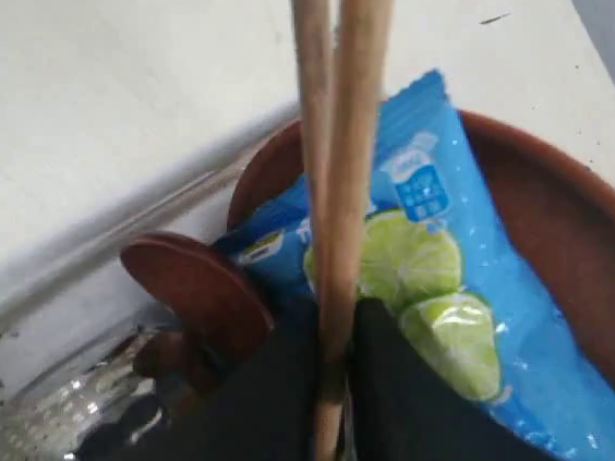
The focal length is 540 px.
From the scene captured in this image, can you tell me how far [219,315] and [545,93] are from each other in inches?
10.05

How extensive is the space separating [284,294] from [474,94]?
0.195 meters

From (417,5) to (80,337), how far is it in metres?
0.222

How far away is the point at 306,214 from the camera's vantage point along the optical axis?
0.458 feet

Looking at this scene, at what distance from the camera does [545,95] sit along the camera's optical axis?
1.031 feet

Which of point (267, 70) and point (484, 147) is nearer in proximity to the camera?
point (484, 147)

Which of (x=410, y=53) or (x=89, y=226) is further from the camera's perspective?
(x=410, y=53)

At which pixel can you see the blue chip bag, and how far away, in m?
(451, 245), 0.117 m

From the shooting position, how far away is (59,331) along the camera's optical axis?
0.629ft

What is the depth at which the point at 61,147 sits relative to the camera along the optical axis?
0.196 m

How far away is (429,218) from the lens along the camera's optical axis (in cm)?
11.6

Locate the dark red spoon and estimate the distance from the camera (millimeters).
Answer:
[196, 289], 151 millimeters

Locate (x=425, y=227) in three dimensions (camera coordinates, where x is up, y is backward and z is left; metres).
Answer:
(0.001, -0.117, -0.026)

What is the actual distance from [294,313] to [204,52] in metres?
0.151

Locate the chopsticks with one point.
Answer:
(344, 125)

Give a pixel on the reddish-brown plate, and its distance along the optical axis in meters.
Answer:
(583, 211), 0.124 meters

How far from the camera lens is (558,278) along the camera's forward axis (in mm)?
136

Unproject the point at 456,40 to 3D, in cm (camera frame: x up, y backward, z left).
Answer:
(10.3, -28.7, -8.1)

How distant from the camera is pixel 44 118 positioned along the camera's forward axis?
19.4cm

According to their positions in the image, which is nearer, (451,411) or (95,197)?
(451,411)

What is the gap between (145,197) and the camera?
208 millimetres
